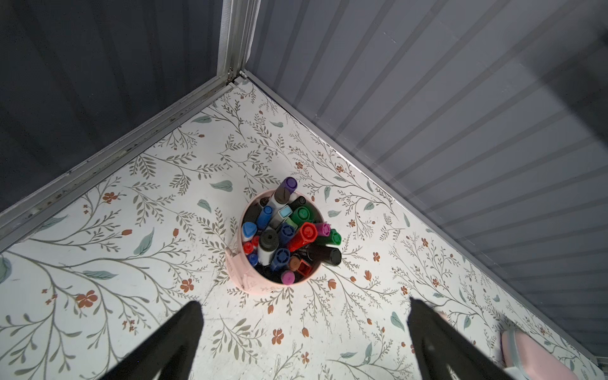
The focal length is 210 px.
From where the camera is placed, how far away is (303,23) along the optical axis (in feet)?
1.23

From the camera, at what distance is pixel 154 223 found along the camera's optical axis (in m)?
0.27

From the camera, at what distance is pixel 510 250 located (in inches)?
19.14

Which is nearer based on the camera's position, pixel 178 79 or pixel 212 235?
pixel 212 235

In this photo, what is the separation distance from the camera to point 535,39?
267 mm

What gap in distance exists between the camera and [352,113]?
1.456 feet

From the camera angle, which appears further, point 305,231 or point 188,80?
point 188,80

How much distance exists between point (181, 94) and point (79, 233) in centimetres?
28.0

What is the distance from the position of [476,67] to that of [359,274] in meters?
0.34

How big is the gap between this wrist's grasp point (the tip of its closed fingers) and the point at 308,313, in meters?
0.24

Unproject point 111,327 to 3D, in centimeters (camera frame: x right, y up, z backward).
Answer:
(-19.7, -13.3, -21.8)

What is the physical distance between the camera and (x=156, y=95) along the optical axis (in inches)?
14.09

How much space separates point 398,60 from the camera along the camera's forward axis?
0.35 m

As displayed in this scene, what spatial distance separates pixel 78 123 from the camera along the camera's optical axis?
0.27 meters

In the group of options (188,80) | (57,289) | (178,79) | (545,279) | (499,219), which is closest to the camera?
(57,289)

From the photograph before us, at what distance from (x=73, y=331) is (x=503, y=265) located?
78.7cm

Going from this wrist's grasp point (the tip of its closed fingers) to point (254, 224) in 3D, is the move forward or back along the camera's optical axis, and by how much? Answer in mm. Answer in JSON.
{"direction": "forward", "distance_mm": 93}

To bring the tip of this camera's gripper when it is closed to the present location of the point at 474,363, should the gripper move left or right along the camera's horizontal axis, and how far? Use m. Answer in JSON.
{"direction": "right", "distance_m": 0.049}

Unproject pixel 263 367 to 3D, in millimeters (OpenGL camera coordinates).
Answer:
(-49, -201, -256)

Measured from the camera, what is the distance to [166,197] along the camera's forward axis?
0.29 m

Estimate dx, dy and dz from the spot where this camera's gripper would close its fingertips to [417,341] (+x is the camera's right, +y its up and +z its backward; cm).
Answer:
(4.6, -0.7, 0.9)

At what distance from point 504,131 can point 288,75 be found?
40.0 centimetres

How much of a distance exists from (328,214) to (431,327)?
31.1 centimetres

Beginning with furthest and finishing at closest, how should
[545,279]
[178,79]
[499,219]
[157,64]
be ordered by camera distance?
[545,279]
[499,219]
[178,79]
[157,64]

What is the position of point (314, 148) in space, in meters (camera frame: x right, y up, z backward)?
(0.022, 0.080, -0.442)

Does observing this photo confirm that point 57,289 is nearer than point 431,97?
Yes

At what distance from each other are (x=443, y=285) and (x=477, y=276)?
0.13 m
